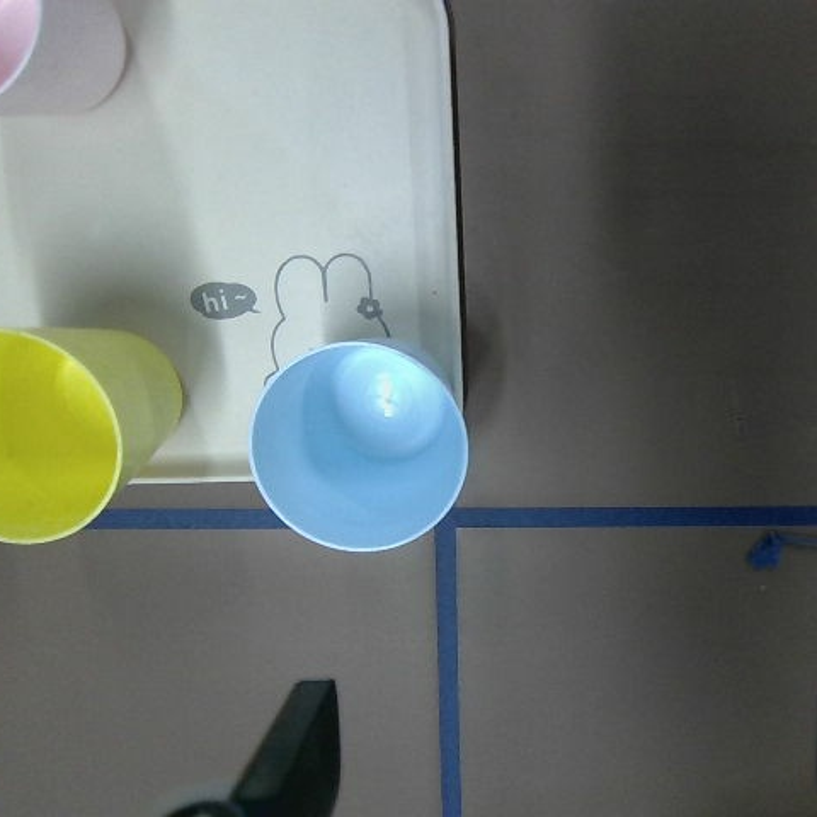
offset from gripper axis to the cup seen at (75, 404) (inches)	8.0 left and 1.6 up
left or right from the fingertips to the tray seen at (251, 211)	left
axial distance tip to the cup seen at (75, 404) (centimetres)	17.5
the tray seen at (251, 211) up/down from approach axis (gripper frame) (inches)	4.8 up
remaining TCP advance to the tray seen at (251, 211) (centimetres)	18.8
